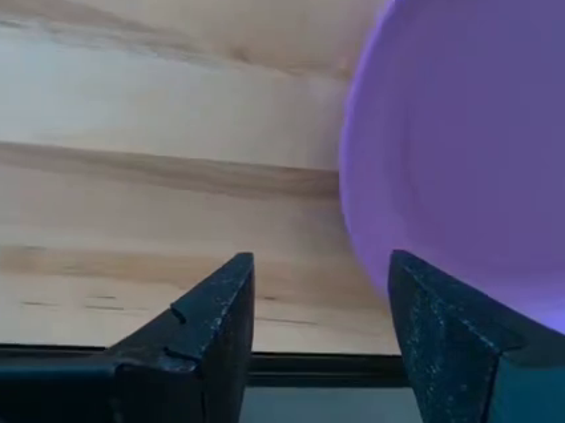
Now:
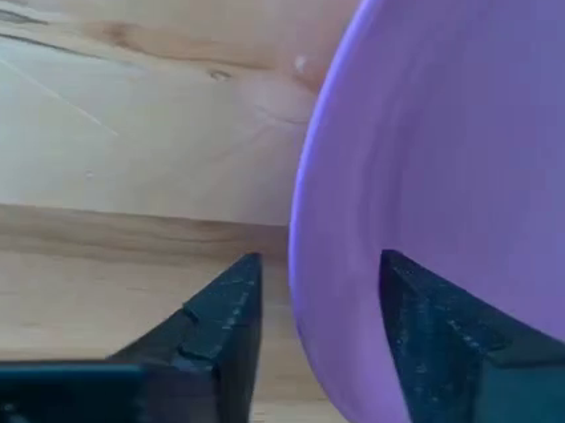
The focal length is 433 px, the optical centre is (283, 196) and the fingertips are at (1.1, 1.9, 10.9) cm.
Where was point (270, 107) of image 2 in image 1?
[326, 93]
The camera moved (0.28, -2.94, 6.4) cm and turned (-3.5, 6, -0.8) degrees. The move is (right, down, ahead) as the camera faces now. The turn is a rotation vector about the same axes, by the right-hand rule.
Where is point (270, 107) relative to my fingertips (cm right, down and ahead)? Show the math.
In image 1: (326, 93)
Lens distortion: small
Without the rotation = (326, 93) rotated by (3.5, -6, 0.8) degrees = (282, 65)
Parallax in y = 65 - 107 = -42 px
Pixels from centre = 65 - 196 = -131 px
Depth = (focal length * move down - pixels from centre * move ahead) / parallax = (433 * (-2.94) - (-131) * 6.4) / (-42) = (-1273.02 - (-838.4)) / (-42) = -434.62 / (-42) = 10.3 cm
Right of the camera = (x - centre x) * depth / focal length = (270 - 283) * 10.3 / 433 = -0.3 cm
Down from the camera = (y - centre y) * depth / focal length = (107 - 196) * 10.3 / 433 = -2.1 cm
From the fingertips = (right, down, depth) - fingertips = (-0.3, -2.1, 10.3) - (1.1, 1.9, 10.9) = (-1.4, -4.0, -0.6) cm
Between the fingers? no
